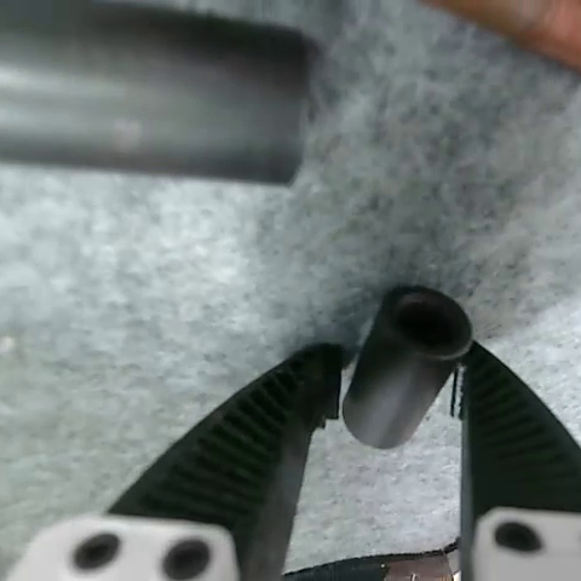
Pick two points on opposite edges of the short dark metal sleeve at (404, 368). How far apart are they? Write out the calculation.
Physical size: about 1.7 cm
Opposite edges: (361, 350), (442, 385)
Size in pixels = sqrt((442 - 361)^2 + (385 - 350)^2) = 88 px
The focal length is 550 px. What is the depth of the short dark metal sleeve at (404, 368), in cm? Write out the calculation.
Depth = focal length * physical size / size in pixels = 550 * 1.7 / 88 = 10.6 cm
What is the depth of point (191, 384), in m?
0.112
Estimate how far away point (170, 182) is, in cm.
7.7
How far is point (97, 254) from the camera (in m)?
0.084
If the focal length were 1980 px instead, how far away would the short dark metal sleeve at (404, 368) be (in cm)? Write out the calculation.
Depth = focal length * physical size / size in pixels = 1980 * 1.7 / 88 = 38.2 cm
